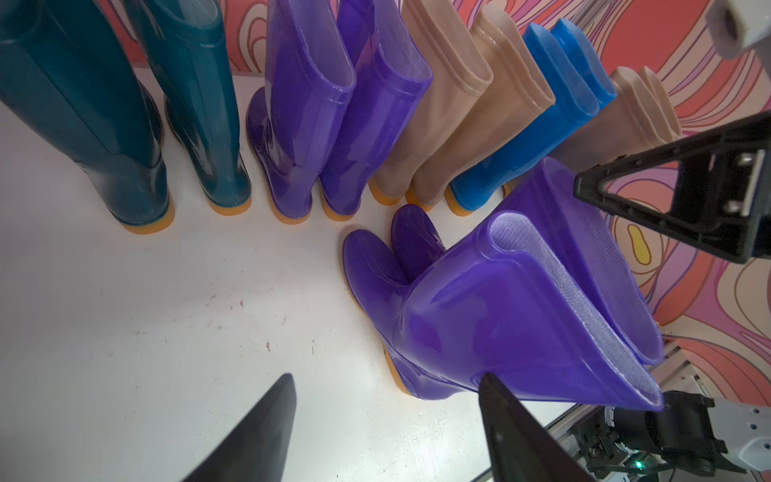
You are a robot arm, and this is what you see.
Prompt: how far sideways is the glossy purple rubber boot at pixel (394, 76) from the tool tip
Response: 0.7 cm to the right

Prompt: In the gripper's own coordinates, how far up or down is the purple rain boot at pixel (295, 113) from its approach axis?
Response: 7.3 cm up

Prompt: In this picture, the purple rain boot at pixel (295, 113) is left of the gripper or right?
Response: left

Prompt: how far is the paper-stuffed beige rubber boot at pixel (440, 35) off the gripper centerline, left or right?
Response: 5.6 cm to the right

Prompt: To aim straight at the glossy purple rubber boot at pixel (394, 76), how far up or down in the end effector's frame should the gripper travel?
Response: 9.8 cm up

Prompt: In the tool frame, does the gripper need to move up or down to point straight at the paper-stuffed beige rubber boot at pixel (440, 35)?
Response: up

